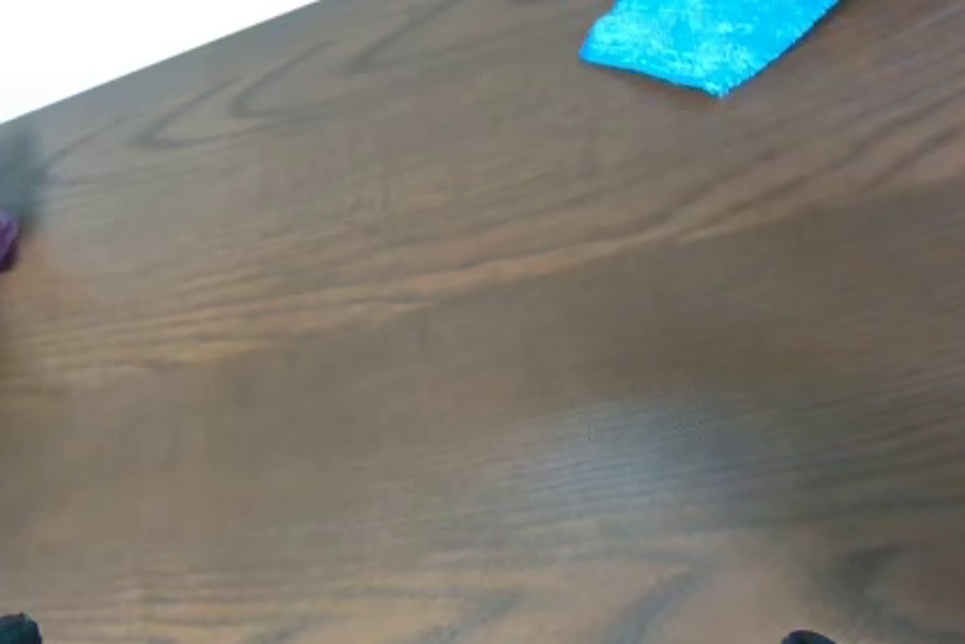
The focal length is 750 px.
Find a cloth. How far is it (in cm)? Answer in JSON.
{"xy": [701, 44], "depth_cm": 44.8}
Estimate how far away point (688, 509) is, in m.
0.343
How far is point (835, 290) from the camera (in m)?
0.365
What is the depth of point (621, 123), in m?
0.458
